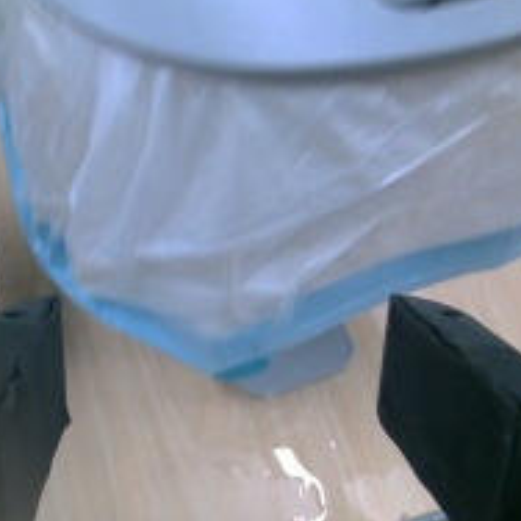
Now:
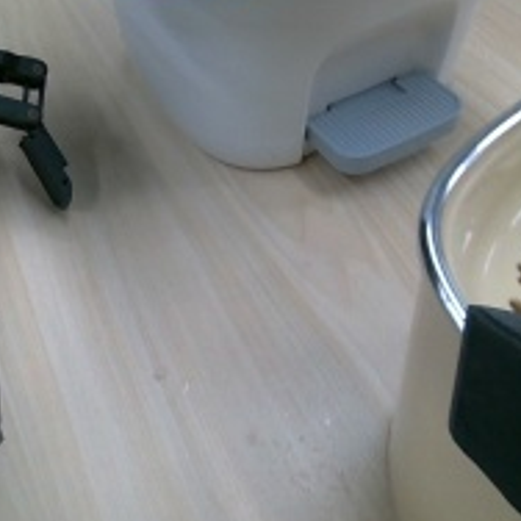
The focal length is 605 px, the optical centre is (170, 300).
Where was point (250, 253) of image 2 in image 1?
[152, 440]
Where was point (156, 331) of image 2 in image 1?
[60, 504]
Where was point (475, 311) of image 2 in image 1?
on the gripper
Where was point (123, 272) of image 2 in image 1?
hidden
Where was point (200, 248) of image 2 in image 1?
[112, 425]
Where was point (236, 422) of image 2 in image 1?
out of view
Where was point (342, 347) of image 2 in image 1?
out of view
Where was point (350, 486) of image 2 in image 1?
out of view
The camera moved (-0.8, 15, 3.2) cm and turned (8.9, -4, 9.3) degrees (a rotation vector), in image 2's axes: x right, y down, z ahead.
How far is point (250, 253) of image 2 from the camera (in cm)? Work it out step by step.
Match in image 1: (152, 440)
Lens distortion: small
Without the rotation = (152, 440) rotated by (-8.9, 4, -9.3) degrees = (226, 541)
Disparity in y = 541 − 253 = 288 px
Pixels from centre = 541 − 300 = 241 px
Depth = (focal length × move down − pixels from centre × move ahead) / disparity = (605 × 15 − 241 × 3.2) / 288 = (9075 − 771.2) / 288 = 8303.8 / 288 = 28.8 cm
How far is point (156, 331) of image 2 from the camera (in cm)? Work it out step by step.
Match in image 1: (60, 504)
Lens distortion: small
Without the rotation = (60, 504) rotated by (-8.9, 4, -9.3) degrees = (141, 626)
Disparity in y = 626 − 331 = 295 px
Pixels from centre = 626 − 300 = 326 px
Depth = (focal length × move down − pixels from centre × move ahead) / disparity = (605 × 15 − 326 × 3.2) / 295 = (9075 − 1043.2) / 295 = 8031.8 / 295 = 27.2 cm
